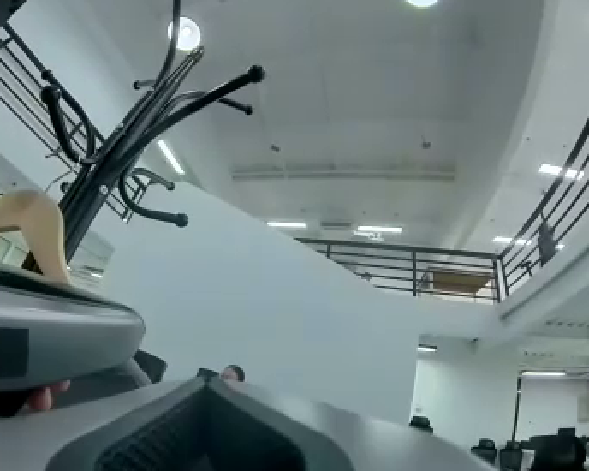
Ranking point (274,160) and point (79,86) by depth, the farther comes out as point (274,160).
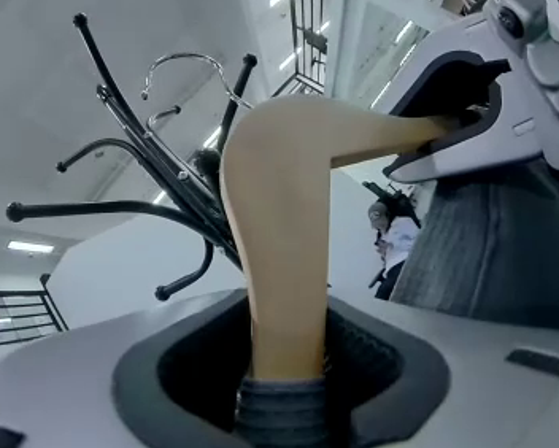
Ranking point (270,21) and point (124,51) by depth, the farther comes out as point (270,21).
